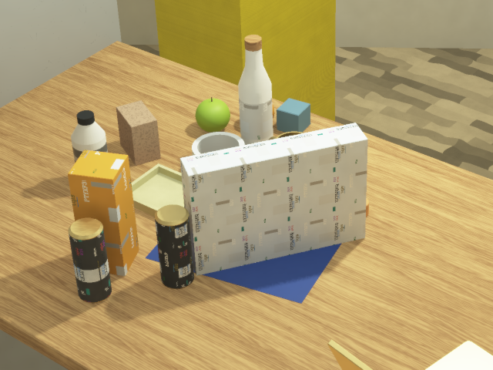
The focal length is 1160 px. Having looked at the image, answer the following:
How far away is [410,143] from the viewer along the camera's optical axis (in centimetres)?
385.5

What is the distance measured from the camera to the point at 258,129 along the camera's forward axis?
6.889ft

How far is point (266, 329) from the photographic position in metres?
1.757

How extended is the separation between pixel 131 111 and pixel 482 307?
742mm

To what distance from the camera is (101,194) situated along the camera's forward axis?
1785 millimetres

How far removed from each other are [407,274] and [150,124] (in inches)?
21.84

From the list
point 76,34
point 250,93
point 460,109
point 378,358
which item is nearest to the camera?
point 378,358

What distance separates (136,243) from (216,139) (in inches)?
12.06

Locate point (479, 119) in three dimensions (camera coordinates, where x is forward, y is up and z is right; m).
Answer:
(3.963, 0.225, 0.796)

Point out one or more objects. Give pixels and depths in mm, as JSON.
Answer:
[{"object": "box", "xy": [107, 203], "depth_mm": 1792}, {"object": "cube", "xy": [293, 116], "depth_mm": 2169}]

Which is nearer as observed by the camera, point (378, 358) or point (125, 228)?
point (378, 358)

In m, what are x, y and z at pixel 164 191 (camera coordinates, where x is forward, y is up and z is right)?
(2.054, -0.012, -0.145)

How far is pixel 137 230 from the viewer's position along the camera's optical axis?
1.970 metres

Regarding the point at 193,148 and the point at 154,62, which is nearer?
the point at 193,148

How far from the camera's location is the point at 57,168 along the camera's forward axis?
6.998 ft

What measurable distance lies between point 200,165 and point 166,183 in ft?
1.026

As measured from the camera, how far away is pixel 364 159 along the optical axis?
1.836 meters

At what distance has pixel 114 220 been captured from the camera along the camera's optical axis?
5.934 ft
